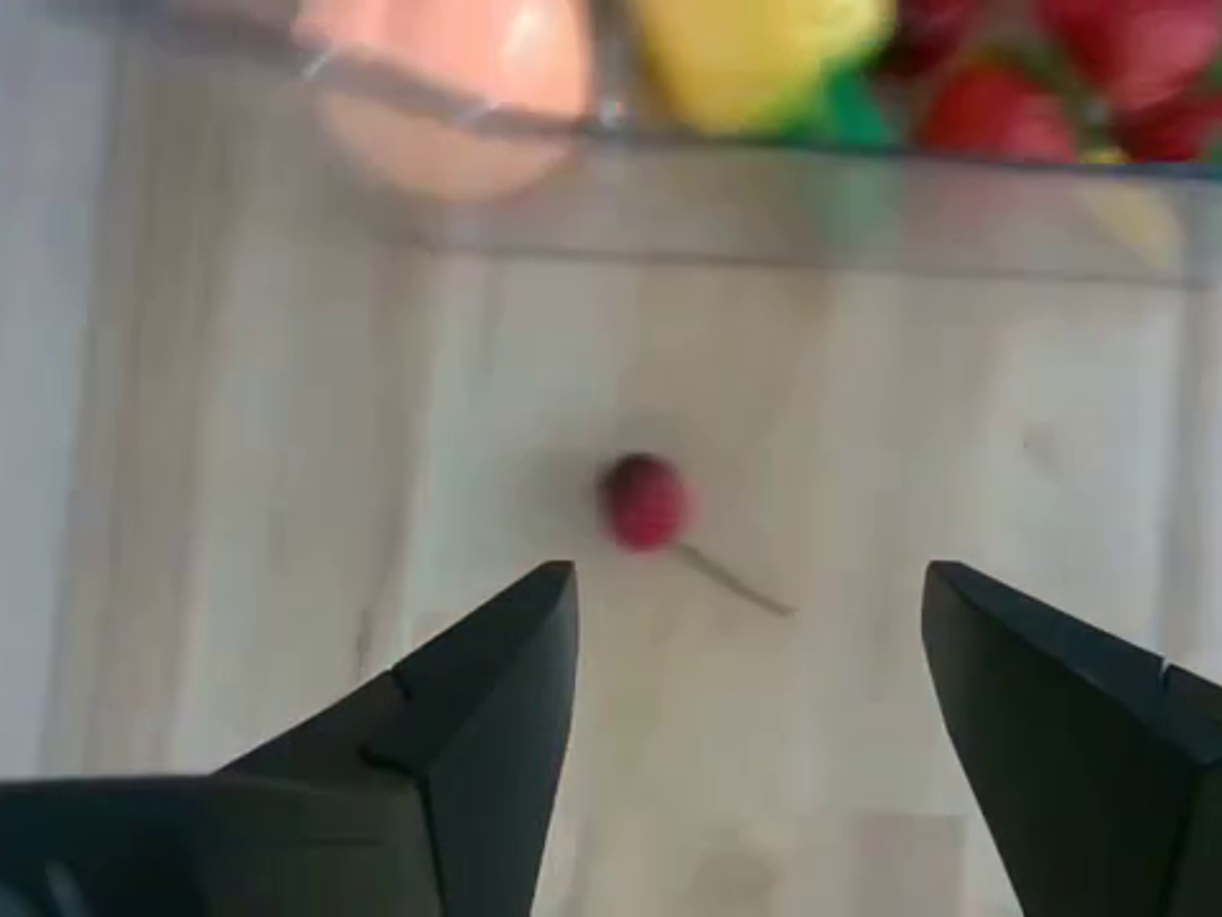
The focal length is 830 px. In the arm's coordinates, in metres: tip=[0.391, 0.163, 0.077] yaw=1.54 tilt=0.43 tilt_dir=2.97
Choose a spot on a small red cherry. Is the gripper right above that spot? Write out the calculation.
Small red cherry: pixel (642, 500)
Going straight down, the gripper lands at: (716, 558)
Gap right in the picture ~ -0.016 m
Gap up in the picture ~ 0.014 m
Picture right, in the arm's axes = (cos(yaw), sin(yaw)) = (cos(1.54), sin(1.54)) = (0.031, 1.000)
Picture up, in the arm's axes = (-sin(yaw), cos(yaw)) = (-1.000, 0.031)
Move = gap right * picture right + gap up * picture up = -0.016 * (0.031, 1.000) + 0.014 * (-1.000, 0.031) = (-0.014, -0.016) m
Goal = tip + move = (0.391, 0.163) + (-0.014, -0.016) = (0.377, 0.147) m
Distance to move = sqrt((-0.014)**2 + (-0.016)**2) = 0.021 m
Lined up (within 0.02 m)? 0.021 >= 0.02, so no
